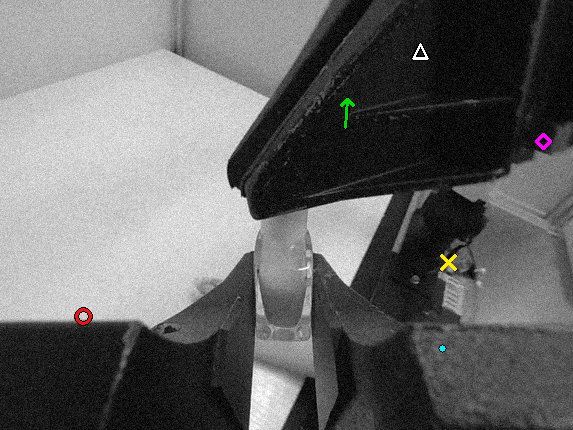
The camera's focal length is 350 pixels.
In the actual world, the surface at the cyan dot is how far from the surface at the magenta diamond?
about 10.0 cm
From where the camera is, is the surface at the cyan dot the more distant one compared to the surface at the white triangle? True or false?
false
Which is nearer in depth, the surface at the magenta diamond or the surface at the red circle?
the surface at the magenta diamond
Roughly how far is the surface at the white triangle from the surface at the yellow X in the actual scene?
about 56.0 cm
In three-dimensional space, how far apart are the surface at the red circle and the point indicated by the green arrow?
about 42.1 cm
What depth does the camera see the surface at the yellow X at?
about 59.1 cm
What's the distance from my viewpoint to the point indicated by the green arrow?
about 9.7 cm
